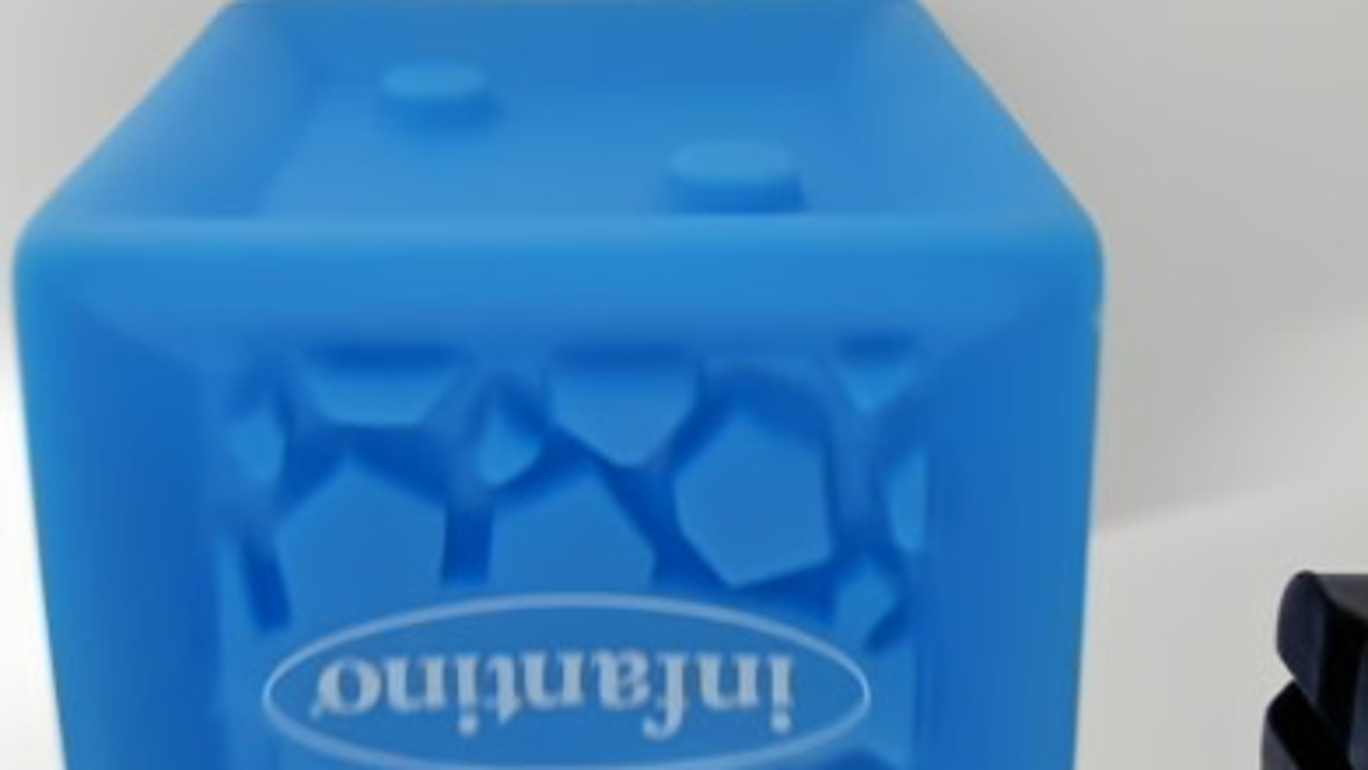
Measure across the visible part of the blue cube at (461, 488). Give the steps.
Physical size ≈ 5.3 cm
Edge pixels: (36, 488), (1086, 488)
Size in the image = 1086 − 36 = 1050 px
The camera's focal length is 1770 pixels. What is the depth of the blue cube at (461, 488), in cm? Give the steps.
Distance = focal length × physical size / size in the image = 1770 × 5.3 / 1050 = 8.9 cm
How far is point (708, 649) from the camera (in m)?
0.094
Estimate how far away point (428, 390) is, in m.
0.090
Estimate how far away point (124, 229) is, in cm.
8.8
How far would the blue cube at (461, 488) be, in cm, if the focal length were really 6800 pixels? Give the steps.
Distance = focal length × physical size / size in the image = 6800 × 5.3 / 1050 = 34.3 cm
